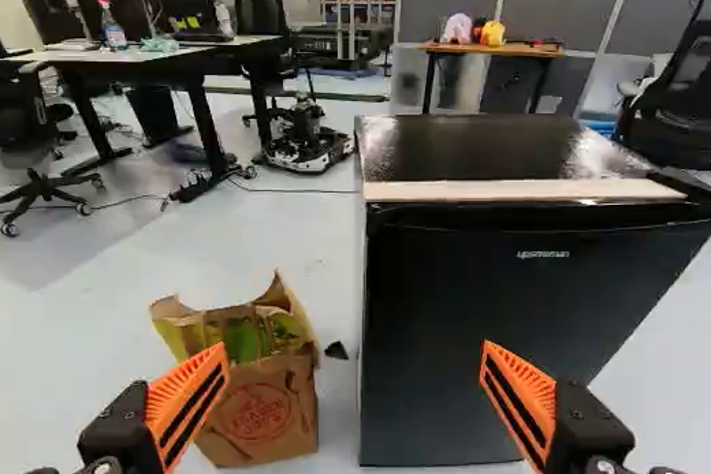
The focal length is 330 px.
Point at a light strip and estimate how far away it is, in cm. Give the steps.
Pixel: (517, 190)
Edges: (363, 193), (671, 188)
Apparent span = √((671 - 363)² + (193 - 188)²) = 308 px
Actual span ≈ 41.4 cm
Distance from the camera = focal length · actual span / apparent span = 330 · 41.4 / 308 = 44.4 cm
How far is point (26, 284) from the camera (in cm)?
144.0
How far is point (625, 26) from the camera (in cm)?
234.1
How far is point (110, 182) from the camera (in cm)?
224.2
